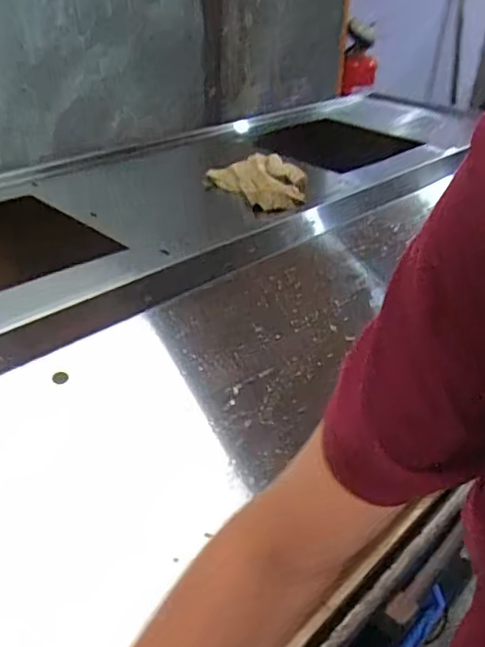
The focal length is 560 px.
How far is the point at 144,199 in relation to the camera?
47.94 inches

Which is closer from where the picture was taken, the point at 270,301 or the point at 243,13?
the point at 270,301

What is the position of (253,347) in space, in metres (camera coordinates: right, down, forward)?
(0.015, 0.032, 0.728)

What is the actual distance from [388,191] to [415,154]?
0.22m

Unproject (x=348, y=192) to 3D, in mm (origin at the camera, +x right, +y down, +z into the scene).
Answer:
(181, -222, 969)

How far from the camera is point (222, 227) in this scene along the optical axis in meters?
0.87

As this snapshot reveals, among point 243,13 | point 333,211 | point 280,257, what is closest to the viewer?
point 280,257

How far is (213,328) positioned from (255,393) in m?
0.11

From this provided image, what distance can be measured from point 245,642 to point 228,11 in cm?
161.5

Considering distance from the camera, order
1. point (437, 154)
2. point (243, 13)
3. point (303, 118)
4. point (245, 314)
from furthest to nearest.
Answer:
point (243, 13) → point (303, 118) → point (437, 154) → point (245, 314)

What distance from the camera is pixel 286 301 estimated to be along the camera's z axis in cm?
81.4

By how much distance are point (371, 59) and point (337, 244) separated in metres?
1.55

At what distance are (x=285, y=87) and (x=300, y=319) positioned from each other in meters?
1.33

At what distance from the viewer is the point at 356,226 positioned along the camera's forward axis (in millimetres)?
984

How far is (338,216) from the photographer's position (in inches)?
37.96

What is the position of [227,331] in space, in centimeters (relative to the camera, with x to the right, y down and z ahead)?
(-2.0, 1.1, 73.8)

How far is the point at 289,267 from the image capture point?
0.85 meters

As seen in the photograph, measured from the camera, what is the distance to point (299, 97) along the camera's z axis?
1844 millimetres

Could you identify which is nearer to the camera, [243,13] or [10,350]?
[10,350]

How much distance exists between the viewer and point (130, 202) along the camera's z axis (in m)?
1.20

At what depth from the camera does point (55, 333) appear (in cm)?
63.4

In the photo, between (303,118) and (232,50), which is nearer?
(303,118)

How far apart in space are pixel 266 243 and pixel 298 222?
0.237ft
